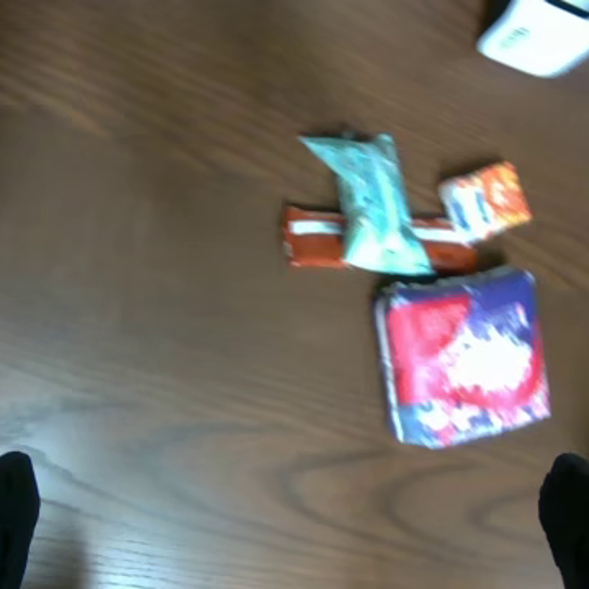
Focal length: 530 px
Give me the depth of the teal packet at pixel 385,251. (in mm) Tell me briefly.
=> About 386 mm.
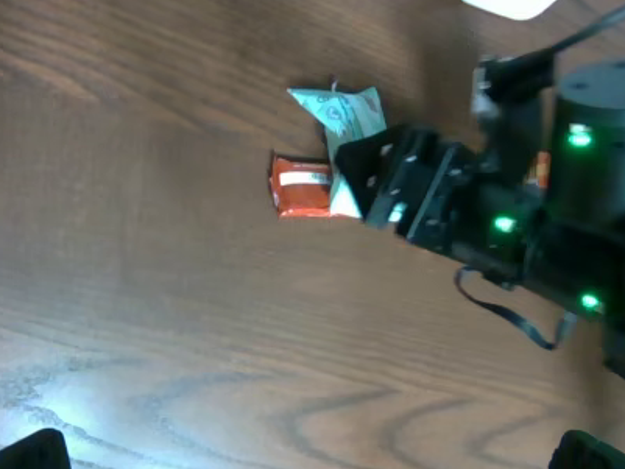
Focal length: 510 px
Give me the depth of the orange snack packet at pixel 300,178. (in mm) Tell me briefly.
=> About 402 mm.
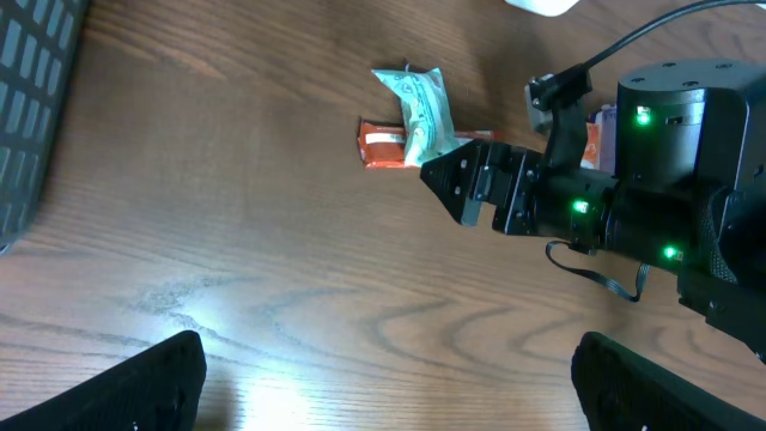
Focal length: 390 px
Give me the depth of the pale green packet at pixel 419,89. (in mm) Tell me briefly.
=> About 385 mm.
